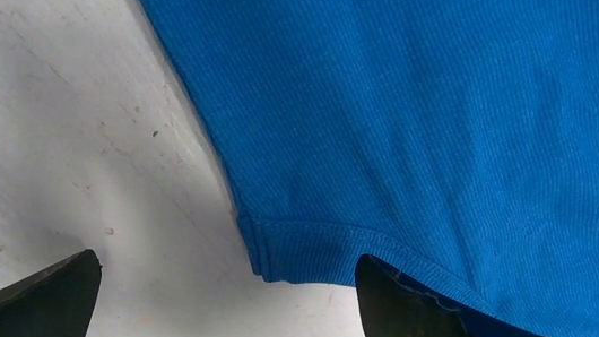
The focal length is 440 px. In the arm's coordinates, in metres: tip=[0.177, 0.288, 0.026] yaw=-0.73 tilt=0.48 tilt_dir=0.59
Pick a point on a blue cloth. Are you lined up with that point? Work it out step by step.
Blue cloth: pixel (398, 93)
Going straight down, the gripper lands at: (222, 246)
Offset right in the picture: about 0.057 m
Offset up in the picture: about 0.055 m
Picture right, in the arm's axes = (cos(yaw), sin(yaw)) = (cos(-0.73), sin(-0.73)) = (0.745, -0.667)
Picture up, in the arm's axes = (-sin(yaw), cos(yaw)) = (0.667, 0.745)
Move = offset right * picture right + offset up * picture up = 0.057 * (0.745, -0.667) + 0.055 * (0.667, 0.745) = (0.079, 0.003) m
Target = tip + move = (0.177, 0.288) + (0.079, 0.003) = (0.256, 0.291) m
Length of the move = sqrt(0.079^2 + 0.003^2) = 0.079 m
Lined up (within 0.02 m)? 0.079 >= 0.02, so no
